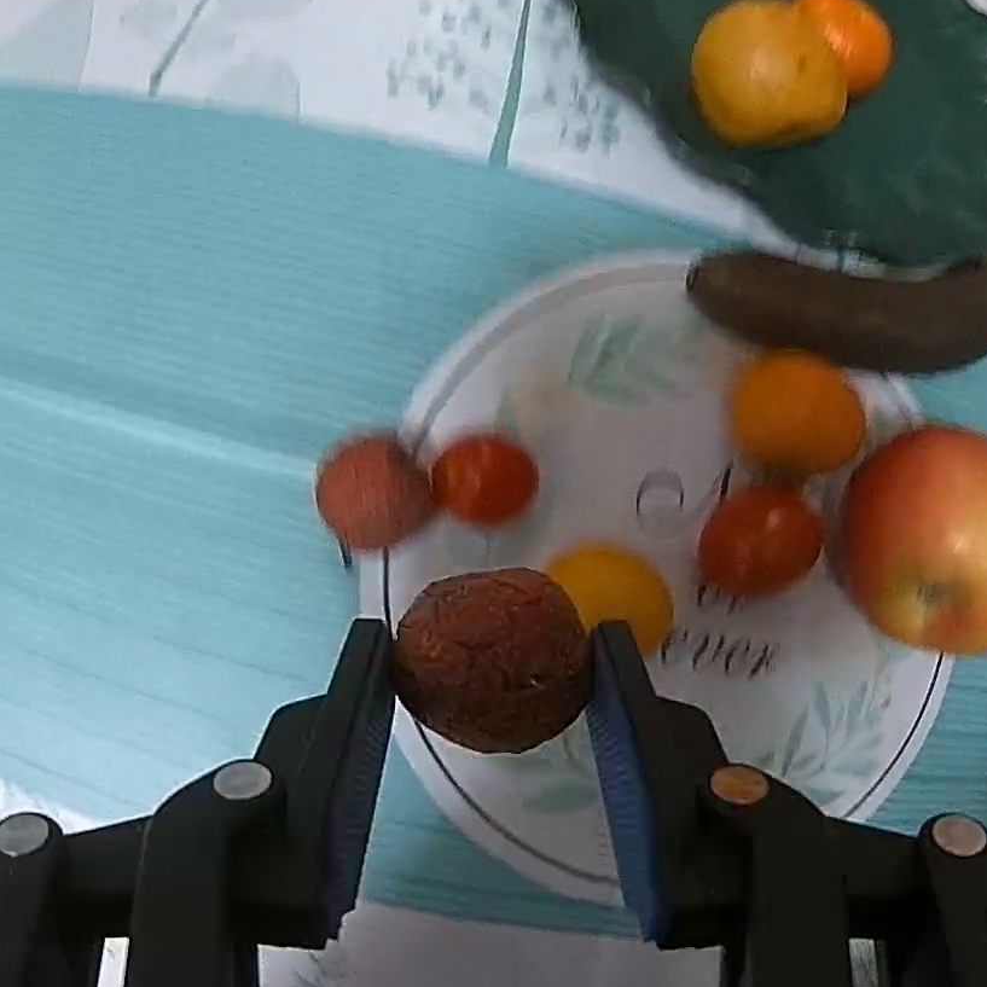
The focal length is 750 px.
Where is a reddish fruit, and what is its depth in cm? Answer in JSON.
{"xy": [371, 491], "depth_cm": 17.8}
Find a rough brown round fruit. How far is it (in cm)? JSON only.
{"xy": [489, 678], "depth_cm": 11.0}
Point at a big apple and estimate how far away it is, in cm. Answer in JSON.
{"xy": [948, 539], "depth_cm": 16.2}
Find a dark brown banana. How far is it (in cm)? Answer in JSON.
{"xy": [852, 315], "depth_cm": 20.3}
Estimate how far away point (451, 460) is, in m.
0.19
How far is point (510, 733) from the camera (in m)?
0.11
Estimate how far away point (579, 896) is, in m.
0.19
